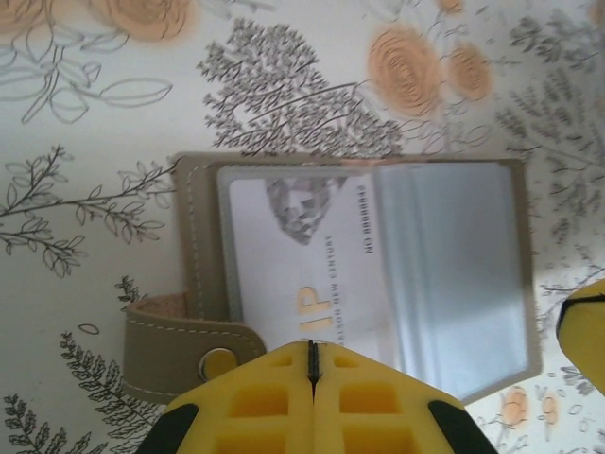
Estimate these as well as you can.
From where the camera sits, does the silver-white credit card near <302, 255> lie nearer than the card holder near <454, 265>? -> yes
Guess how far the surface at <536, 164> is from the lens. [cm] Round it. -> Its depth is about 20 centimeters.
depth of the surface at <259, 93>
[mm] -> Roughly 129 millimeters from the viewpoint.
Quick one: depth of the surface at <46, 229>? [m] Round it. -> About 0.10 meters from the camera.
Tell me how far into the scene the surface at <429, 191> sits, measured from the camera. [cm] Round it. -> It's about 16 centimeters away.
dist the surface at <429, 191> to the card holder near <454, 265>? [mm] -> Best guess: 34 millimeters.
